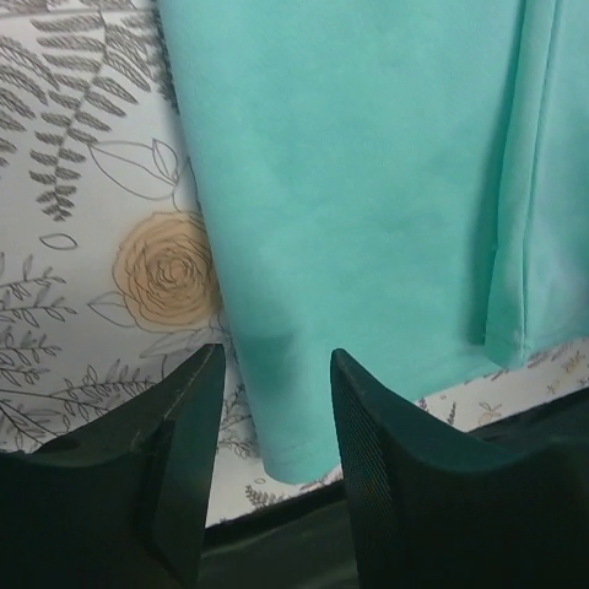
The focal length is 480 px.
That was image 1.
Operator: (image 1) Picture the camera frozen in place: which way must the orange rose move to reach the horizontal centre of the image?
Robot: right
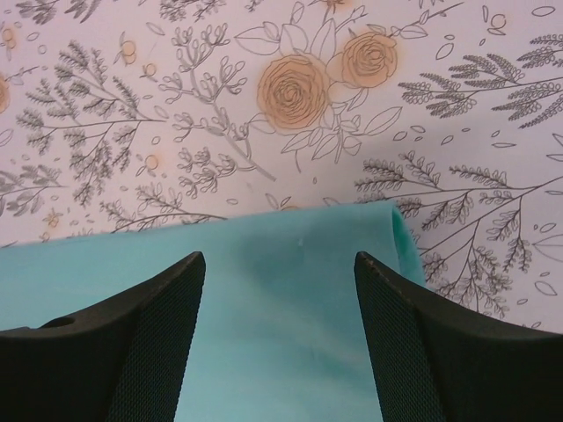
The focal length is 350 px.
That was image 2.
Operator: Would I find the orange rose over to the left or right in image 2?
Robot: right
